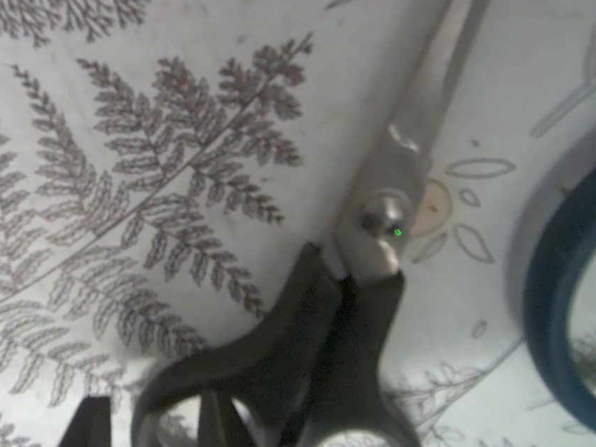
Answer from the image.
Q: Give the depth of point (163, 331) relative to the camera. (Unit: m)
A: Point (163, 331) sits about 0.105 m away.
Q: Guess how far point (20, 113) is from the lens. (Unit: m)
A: I'd say 0.078 m.
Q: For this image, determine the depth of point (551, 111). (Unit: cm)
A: Depth: 9.6 cm.
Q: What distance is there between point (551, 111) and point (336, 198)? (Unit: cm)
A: 3.8 cm
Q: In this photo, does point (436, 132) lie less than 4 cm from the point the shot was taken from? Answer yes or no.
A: no
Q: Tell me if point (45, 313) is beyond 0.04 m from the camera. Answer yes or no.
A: yes
